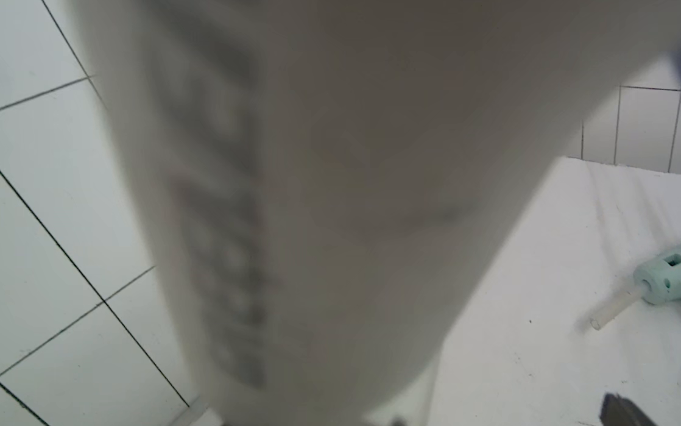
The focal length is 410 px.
i need the depth for the spot at (123, 317)
Use inches. Answer in JSON.
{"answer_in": 15.7}
If I'm looking through this camera, how far away is the spot at (587, 392), in inches? Answer in JSON.
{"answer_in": 12.7}
What's the camera's distance to the spot at (625, 383), in inches? Answer in JSON.
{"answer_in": 12.4}
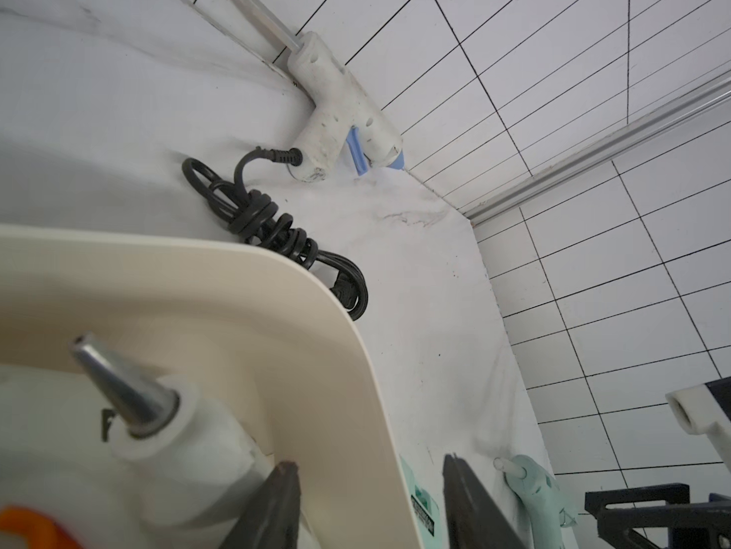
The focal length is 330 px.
i need the depth for the spot at (347, 325)
Use inches. Answer in JSON.
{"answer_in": 4.9}
If I'm looking through this camera, how far away is the spot at (586, 201), in inches? Answer in JSON.
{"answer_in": 24.3}
What's the camera's distance to the spot at (151, 2), in inches? Answer in JSON.
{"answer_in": 8.2}
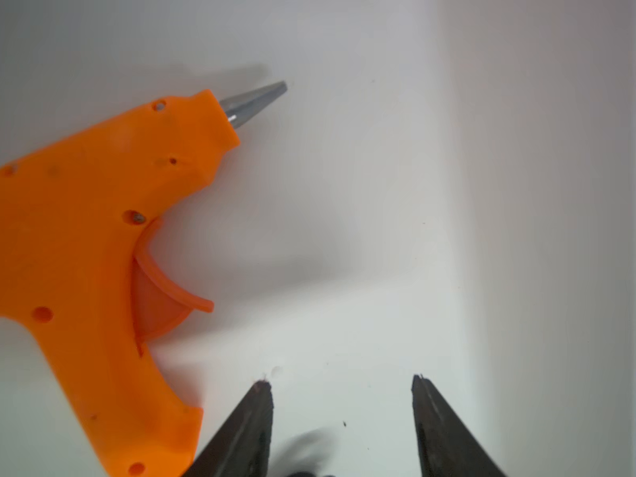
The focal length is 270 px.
i need the depth for the spot at (380, 317)
Use inches. Answer in JSON.
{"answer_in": 5.5}
If I'm looking through this camera, how far away is the spot at (394, 139), in inches? Answer in JSON.
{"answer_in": 4.9}
What's the camera's distance to the spot at (377, 148), in inches? Answer in JSON.
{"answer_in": 4.9}
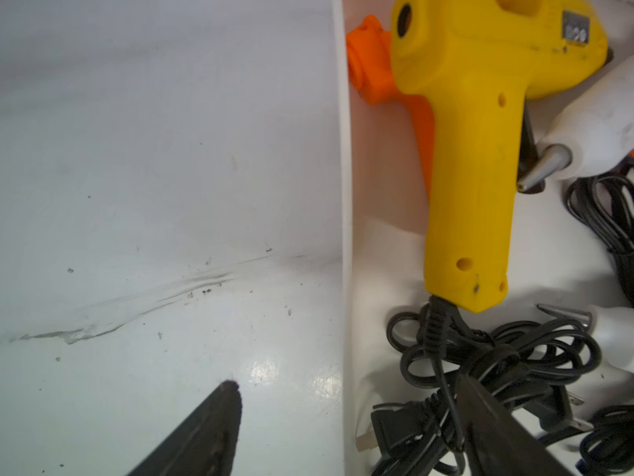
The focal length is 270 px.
i need the depth for the spot at (482, 268)
Use inches. Answer in JSON.
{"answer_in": 3.8}
If I'm looking through this camera, how far away is the spot at (161, 361), in inches? Answer in JSON.
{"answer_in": 6.2}
What's the camera's distance to the spot at (573, 410), in inches? Answer in JSON.
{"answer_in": 5.8}
